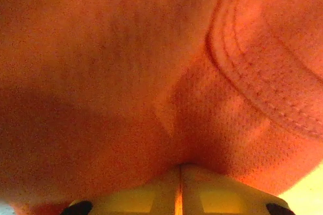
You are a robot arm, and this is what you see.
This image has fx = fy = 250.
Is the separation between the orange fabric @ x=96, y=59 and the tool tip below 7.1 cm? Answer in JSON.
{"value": true}
